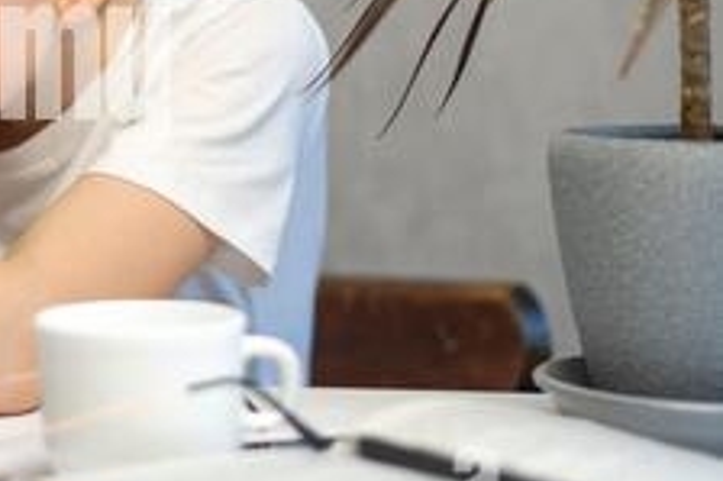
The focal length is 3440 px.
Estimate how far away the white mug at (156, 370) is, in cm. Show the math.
Edge pixels: (41, 391), (301, 368)
Actual size ≈ 11.1 cm
Size in pixels = √((301 − 41)² + (391 − 368)²) = 261 px
Depth = focal length × actual size / size in pixels = 3440 × 11.1 / 261 = 146.3 cm
